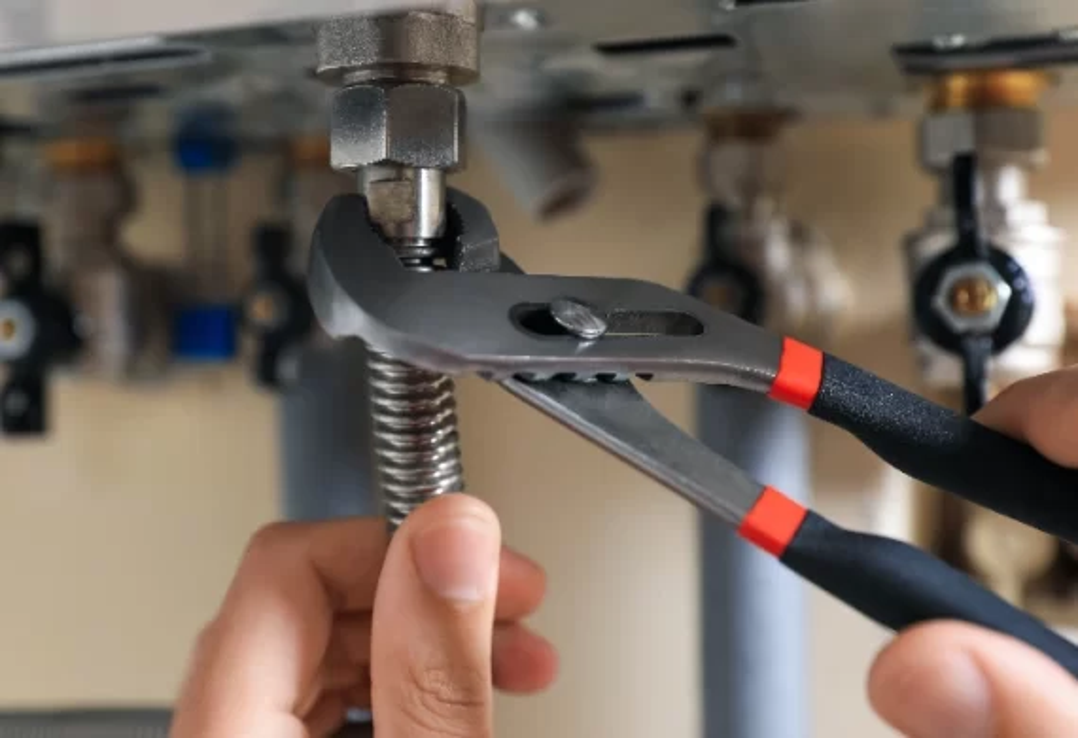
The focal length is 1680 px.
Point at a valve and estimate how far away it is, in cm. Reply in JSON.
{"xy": [973, 292], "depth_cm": 40.9}
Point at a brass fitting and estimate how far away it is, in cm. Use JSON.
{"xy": [988, 89], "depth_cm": 41.7}
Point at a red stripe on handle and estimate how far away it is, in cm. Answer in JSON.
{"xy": [799, 375], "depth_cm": 33.2}
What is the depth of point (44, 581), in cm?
59.1
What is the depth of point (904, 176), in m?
0.497
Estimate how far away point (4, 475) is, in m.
0.593
